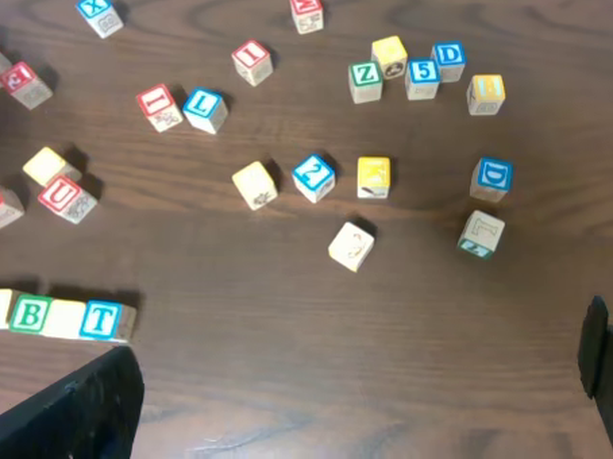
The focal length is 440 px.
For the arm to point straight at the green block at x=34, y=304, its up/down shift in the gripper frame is 6.0 in down.
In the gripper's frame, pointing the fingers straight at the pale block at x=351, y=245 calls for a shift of 0.1 in left and 4.6 in down.
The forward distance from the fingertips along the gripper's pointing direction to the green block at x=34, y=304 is 9.1 in.
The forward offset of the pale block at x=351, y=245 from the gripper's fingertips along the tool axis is 10.8 in.
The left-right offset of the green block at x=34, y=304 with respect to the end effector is 10.7 in left.
